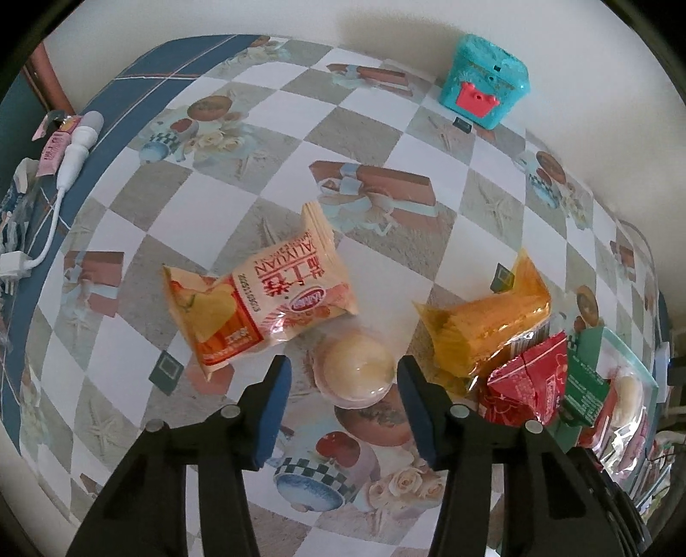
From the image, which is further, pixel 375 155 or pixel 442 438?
pixel 375 155

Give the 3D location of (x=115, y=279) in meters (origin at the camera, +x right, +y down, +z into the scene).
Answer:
(-0.167, -0.011, 0.141)

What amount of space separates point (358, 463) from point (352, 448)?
0.45 inches

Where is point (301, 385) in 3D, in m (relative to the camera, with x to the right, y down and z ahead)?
(-0.023, 0.052, 0.144)

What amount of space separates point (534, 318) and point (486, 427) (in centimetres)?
8.6

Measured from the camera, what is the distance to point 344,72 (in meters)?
0.22

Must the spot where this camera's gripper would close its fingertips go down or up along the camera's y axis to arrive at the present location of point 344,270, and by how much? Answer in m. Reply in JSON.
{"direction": "up", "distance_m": 0.048}

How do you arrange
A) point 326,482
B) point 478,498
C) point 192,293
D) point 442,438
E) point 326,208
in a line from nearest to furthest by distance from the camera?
point 478,498 → point 442,438 → point 192,293 → point 326,482 → point 326,208

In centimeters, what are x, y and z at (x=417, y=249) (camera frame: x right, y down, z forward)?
(5.1, -3.1, 17.0)

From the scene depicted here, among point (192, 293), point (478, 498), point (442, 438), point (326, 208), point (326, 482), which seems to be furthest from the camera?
point (326, 208)

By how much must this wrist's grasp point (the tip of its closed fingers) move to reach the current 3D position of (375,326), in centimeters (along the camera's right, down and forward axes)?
(2.0, -1.6, 2.5)

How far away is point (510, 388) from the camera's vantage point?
0.11 meters

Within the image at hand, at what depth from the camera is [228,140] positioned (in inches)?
6.96

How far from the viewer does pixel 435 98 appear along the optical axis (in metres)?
0.22

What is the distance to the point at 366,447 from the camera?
13.8 cm

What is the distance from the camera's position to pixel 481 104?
189 millimetres

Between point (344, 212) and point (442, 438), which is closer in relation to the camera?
point (442, 438)

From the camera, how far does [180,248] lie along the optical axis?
15.3cm

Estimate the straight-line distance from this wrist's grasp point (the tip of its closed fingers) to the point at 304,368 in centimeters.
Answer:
2.8

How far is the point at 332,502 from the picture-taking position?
0.13 m

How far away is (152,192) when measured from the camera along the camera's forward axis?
16.0 cm

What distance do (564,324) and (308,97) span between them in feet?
1.04

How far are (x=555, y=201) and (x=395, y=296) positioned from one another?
23.4 centimetres

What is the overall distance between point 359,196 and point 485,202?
11.0cm

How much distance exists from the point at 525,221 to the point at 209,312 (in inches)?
9.98

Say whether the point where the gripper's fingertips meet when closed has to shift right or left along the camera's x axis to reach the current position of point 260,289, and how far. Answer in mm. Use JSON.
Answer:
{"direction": "left", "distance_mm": 36}

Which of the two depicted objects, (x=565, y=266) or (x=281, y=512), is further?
(x=565, y=266)
